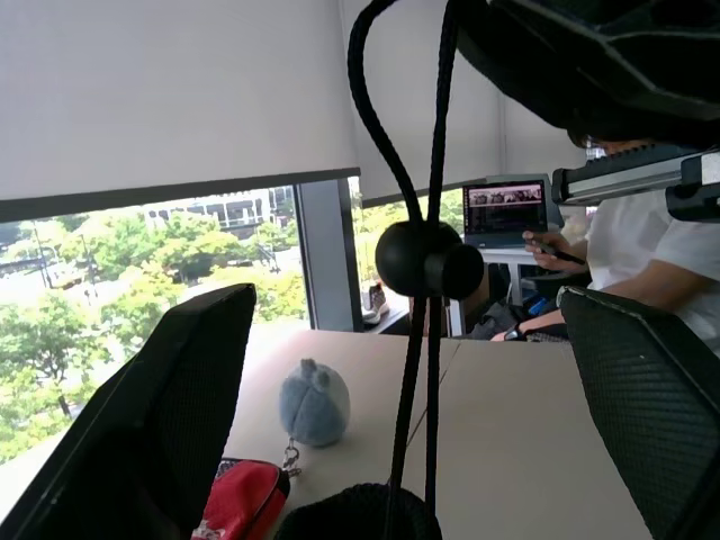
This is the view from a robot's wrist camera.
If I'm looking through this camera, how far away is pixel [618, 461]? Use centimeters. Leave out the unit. 8.0
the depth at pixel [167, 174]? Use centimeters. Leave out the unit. 62.0
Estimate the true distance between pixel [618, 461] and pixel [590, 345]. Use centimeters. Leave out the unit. 2.2
